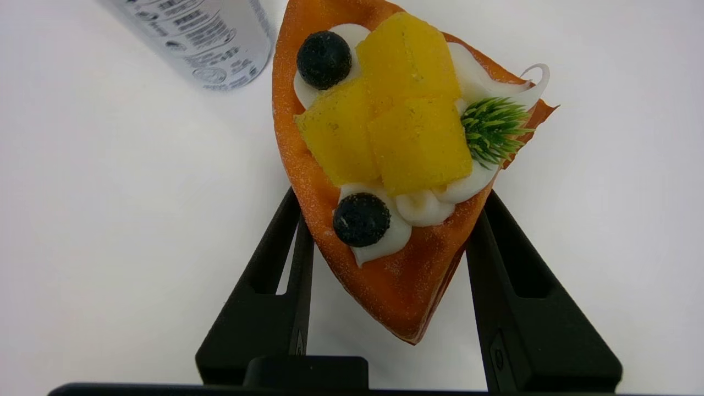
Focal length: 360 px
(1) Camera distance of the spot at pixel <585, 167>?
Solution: 19.0 centimeters
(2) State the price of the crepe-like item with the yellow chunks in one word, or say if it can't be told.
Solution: Unknown
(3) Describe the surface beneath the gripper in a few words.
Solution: A plain white surface
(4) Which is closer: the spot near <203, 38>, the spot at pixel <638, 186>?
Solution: the spot near <203, 38>
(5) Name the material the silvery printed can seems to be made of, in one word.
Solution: Metal
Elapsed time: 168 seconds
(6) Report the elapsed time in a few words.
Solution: 168 seconds
